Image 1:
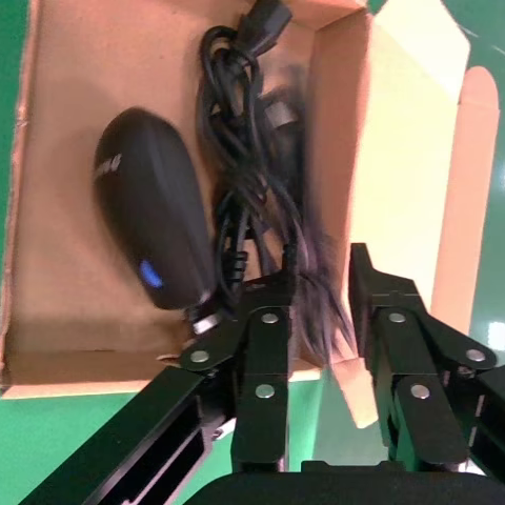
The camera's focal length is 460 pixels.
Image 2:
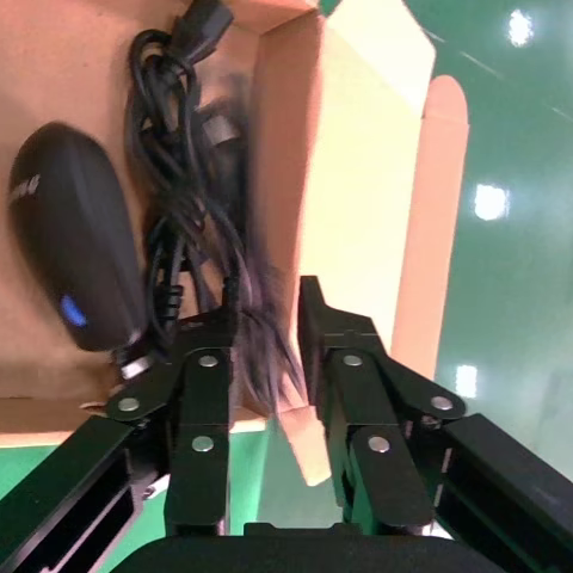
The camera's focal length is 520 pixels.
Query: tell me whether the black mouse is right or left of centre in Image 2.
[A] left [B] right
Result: A
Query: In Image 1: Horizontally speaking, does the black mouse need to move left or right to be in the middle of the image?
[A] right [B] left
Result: A
